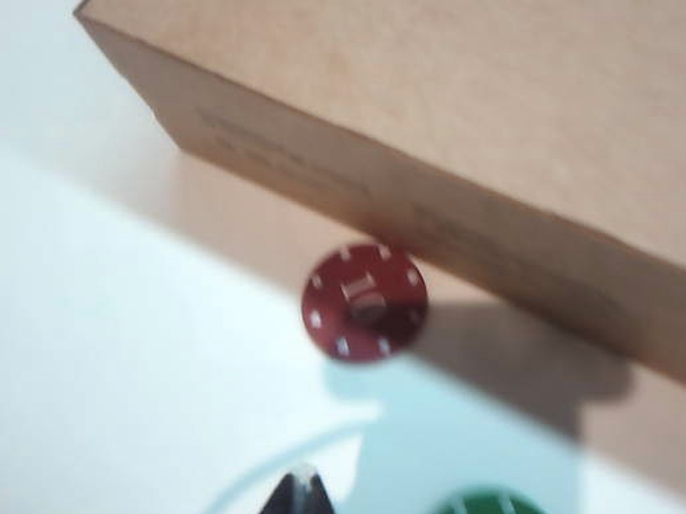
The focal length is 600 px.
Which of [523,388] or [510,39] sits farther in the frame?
[523,388]

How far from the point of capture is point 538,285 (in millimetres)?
151

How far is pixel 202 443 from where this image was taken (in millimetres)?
181

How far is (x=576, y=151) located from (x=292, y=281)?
10.1 cm

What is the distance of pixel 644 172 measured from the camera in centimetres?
11.4

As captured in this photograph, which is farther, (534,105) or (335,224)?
(335,224)

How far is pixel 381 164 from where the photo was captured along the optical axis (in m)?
0.135

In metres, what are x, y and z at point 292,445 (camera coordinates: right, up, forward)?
(-0.014, -0.054, 0.176)

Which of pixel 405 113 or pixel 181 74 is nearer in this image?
pixel 405 113

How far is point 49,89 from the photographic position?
0.232m

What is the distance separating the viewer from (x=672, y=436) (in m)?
0.159

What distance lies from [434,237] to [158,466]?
10.5 centimetres

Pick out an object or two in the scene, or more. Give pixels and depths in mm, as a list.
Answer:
- box (483, 125): 122 mm

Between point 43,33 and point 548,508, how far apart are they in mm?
246

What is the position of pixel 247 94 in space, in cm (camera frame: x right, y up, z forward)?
(-2.2, 3.8, 13.9)

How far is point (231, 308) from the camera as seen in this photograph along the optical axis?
0.630 ft

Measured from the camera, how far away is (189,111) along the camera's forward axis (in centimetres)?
17.1

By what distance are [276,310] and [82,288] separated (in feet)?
0.221
